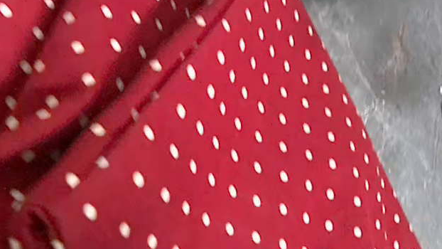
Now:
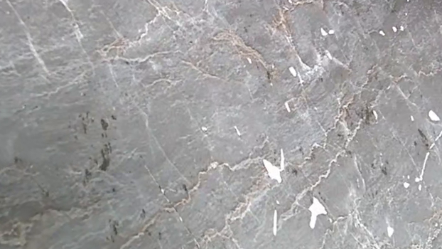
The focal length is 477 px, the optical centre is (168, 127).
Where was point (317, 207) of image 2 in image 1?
hidden
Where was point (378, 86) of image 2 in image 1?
hidden
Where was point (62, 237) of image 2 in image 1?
out of view
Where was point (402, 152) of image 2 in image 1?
hidden
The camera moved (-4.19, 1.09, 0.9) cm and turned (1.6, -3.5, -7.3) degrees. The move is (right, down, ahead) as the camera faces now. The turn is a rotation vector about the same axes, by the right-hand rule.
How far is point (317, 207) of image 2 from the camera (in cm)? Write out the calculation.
In image 1: hidden, so can't triangulate
Depth by eye ≈ 18.0 cm
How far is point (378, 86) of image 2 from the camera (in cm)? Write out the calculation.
In image 1: hidden, so can't triangulate
Depth by eye ≈ 22.5 cm
